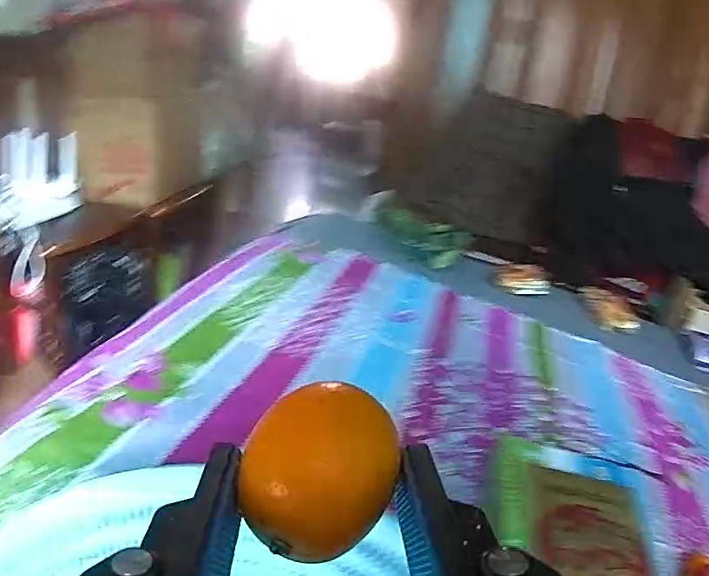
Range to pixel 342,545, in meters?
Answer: 0.1 metres
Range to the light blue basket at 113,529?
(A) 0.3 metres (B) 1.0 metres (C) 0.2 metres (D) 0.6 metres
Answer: (A)
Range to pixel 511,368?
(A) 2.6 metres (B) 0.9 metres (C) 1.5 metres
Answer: (B)
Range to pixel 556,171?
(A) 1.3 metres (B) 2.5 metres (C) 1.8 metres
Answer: (C)
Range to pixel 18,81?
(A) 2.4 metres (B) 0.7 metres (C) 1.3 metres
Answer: (C)
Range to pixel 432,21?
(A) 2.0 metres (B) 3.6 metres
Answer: (A)
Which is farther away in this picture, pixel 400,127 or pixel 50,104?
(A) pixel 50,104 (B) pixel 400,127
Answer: (B)
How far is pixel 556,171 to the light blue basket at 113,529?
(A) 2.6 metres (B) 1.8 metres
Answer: (B)
